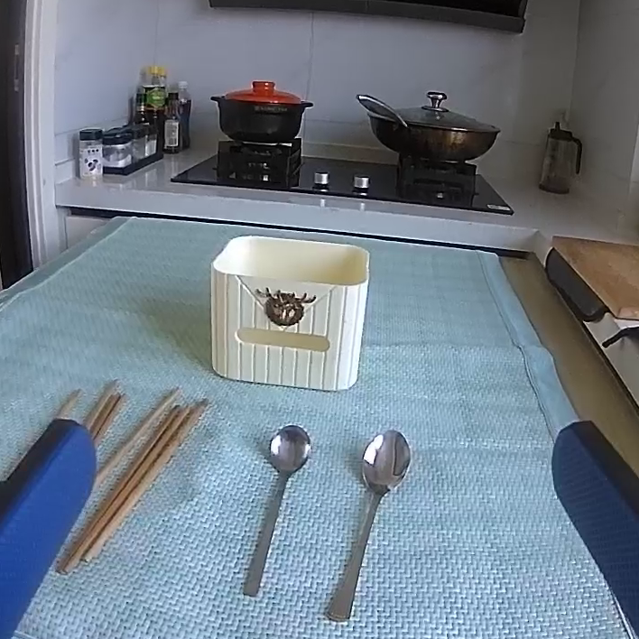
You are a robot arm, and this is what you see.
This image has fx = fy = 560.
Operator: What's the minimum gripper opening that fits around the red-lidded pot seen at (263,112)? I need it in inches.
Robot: Something like 8.0in.
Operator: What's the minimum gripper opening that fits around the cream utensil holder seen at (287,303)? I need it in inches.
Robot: Something like 6.2in.
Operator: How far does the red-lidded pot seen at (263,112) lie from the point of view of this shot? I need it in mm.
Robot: Depth: 1273mm.
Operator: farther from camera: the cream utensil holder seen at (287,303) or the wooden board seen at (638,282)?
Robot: The wooden board is more distant.
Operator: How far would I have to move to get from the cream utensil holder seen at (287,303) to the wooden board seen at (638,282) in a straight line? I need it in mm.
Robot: Roughly 542mm in a straight line.
